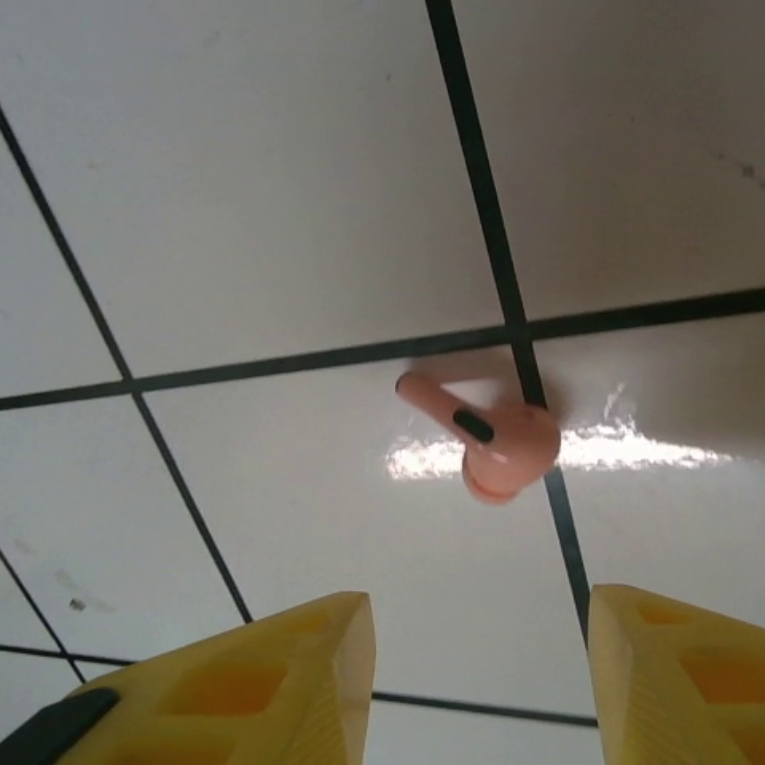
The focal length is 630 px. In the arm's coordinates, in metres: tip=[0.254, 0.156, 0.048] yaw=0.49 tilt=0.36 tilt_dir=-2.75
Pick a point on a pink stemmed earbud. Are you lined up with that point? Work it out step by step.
Pink stemmed earbud: pixel (513, 439)
Spot straight below the gripper: (543, 487)
Offset right in the picture ≈ -0.002 m
Offset up in the picture ≈ 0.017 m
Picture right, in the arm's axes = (cos(yaw), sin(yaw)) = (cos(0.49), sin(0.49)) = (0.882, 0.471)
Picture up, in the arm's axes = (-sin(yaw), cos(yaw)) = (-0.471, 0.882)
Move = offset right × picture right + offset up × picture up = -0.002 × (0.882, 0.471) + 0.017 × (-0.471, 0.882) = (-0.010, 0.014) m
Target = tip + move = (0.254, 0.156) + (-0.010, 0.014) = (0.244, 0.170) m
Distance to move = √((-0.010)² + 0.014²) = 0.017 m
Lined up (within 0.02 m)? 0.017 < 0.02, so yes
